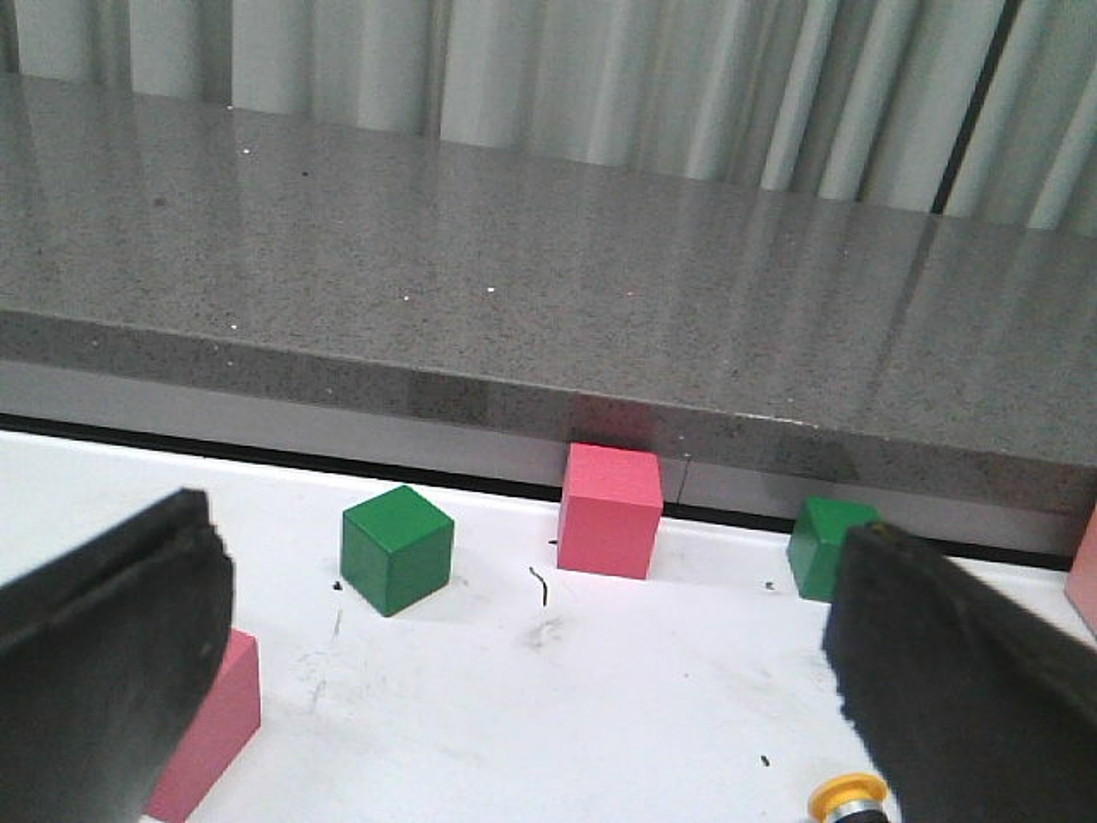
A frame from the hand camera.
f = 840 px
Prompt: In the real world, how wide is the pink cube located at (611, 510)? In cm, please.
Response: Approx. 6.1 centimeters

